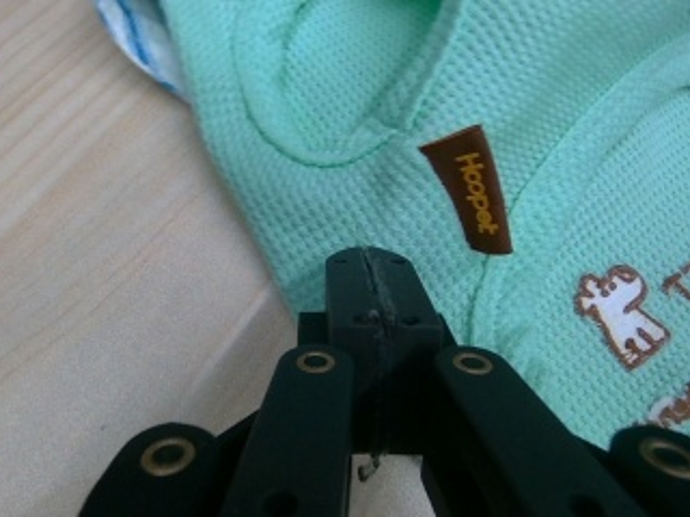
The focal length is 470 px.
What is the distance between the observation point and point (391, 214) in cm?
9.9

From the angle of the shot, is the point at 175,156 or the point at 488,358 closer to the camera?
the point at 488,358

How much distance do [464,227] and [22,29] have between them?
138 millimetres

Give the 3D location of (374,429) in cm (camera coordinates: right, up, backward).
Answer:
(0.5, -2.8, -7.6)

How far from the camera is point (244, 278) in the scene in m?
0.114

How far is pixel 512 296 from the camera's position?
0.329 feet

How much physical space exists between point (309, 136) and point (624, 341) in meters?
0.093

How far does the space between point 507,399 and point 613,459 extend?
1.3 centimetres

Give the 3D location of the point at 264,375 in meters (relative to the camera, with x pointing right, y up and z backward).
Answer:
(-0.019, -0.027, -0.108)

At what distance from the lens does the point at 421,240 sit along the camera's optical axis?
0.099 meters

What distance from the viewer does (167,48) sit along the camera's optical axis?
124mm

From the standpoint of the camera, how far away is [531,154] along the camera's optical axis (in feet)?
0.370

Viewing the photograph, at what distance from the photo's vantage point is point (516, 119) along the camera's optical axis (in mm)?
109

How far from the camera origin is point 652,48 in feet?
0.433

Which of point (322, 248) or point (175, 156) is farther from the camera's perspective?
point (175, 156)

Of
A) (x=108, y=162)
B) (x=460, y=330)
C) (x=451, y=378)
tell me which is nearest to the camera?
(x=451, y=378)

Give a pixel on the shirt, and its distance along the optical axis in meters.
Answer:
(568, 162), 0.115 meters

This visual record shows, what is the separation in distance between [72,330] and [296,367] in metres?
0.068
